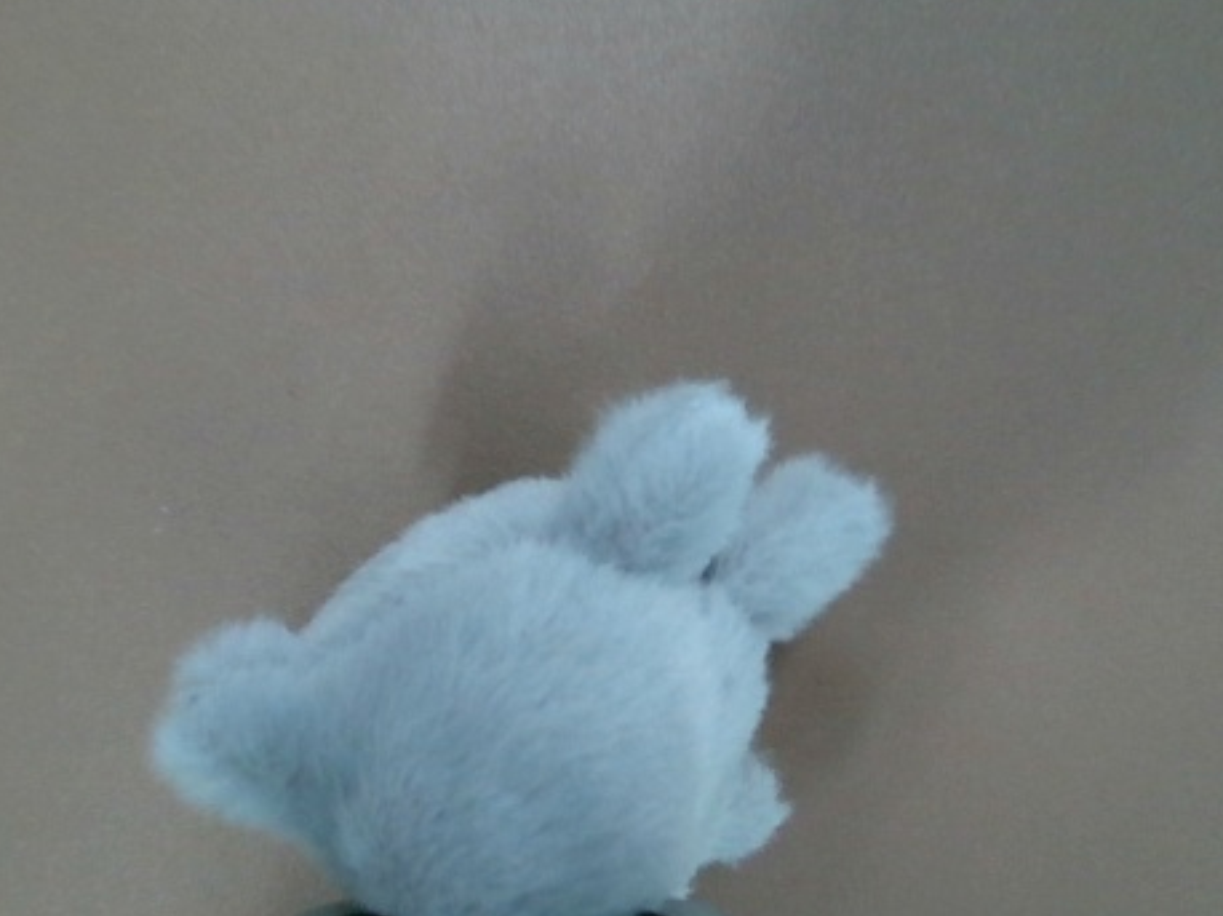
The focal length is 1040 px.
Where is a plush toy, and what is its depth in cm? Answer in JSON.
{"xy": [503, 733], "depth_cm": 12.1}
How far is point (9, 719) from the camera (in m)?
0.205
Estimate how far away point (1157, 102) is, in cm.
17.7
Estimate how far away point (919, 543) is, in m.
0.192
